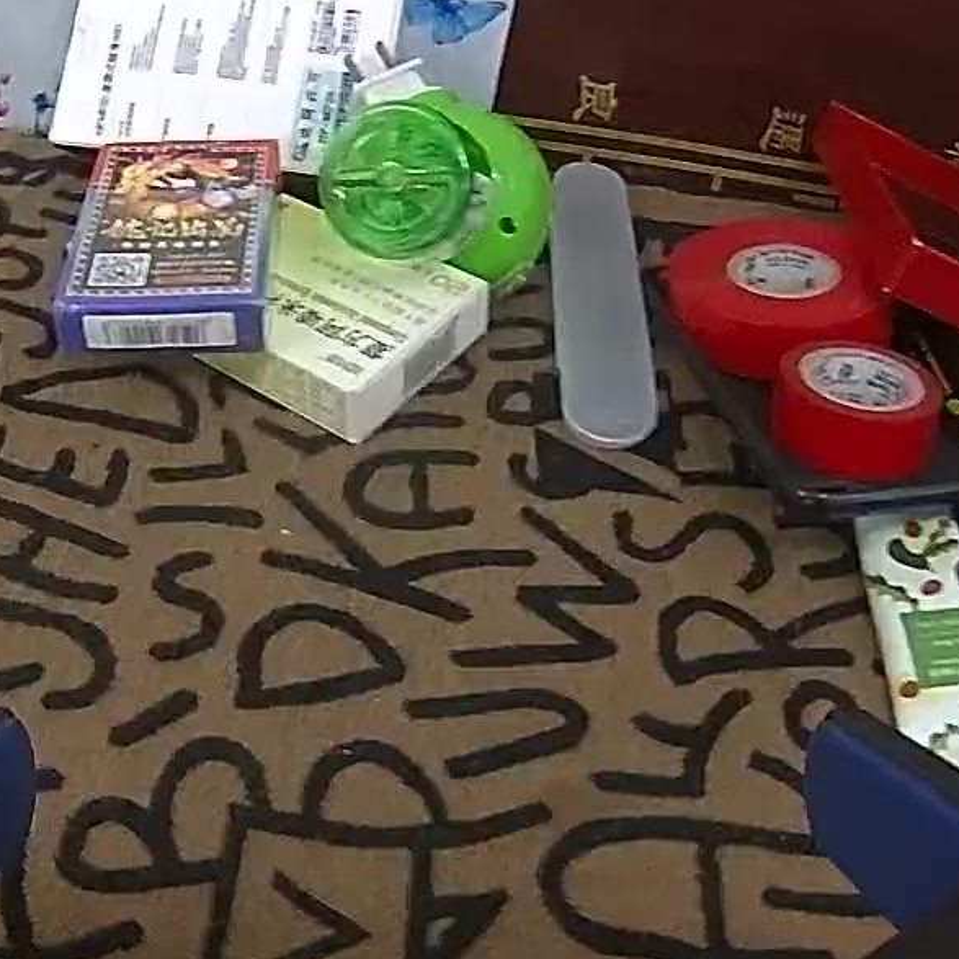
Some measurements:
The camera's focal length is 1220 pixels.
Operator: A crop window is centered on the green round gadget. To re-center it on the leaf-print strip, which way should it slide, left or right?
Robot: Right
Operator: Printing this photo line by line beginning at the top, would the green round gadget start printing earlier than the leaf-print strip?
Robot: Yes
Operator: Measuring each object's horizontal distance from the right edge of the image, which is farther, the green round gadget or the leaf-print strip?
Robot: The green round gadget
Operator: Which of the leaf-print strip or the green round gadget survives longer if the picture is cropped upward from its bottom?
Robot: The green round gadget
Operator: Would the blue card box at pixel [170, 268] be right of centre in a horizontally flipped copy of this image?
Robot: Yes
